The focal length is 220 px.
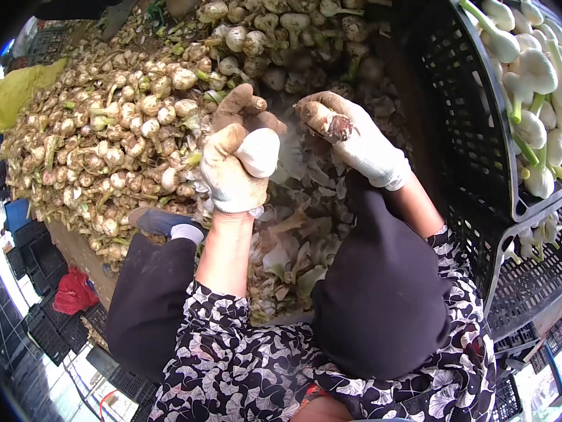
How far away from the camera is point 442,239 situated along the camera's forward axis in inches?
8.84

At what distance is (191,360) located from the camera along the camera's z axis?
19.4 cm

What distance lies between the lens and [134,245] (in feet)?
1.28

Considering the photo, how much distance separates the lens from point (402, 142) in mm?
414

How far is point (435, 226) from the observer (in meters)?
0.22

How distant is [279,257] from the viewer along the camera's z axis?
515 millimetres

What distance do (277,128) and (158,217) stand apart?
0.44m

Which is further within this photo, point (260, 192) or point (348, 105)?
point (260, 192)

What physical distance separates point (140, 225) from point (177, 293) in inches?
11.75

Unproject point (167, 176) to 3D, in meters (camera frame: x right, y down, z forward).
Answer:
(-0.284, -0.086, 0.484)

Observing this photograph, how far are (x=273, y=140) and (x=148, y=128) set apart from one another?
35.8cm

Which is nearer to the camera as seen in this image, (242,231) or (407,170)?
(407,170)

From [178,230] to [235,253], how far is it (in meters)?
0.33

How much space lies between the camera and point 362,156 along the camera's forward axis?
0.20 metres

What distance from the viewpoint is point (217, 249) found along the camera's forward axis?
25.1 centimetres

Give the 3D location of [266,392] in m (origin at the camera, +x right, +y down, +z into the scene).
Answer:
(-0.016, 0.176, 0.156)

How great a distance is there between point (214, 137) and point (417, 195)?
0.23m

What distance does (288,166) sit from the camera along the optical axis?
45.1 centimetres

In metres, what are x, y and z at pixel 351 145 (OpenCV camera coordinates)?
(0.069, -0.065, 0.199)

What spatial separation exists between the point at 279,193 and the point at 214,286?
12.36 inches
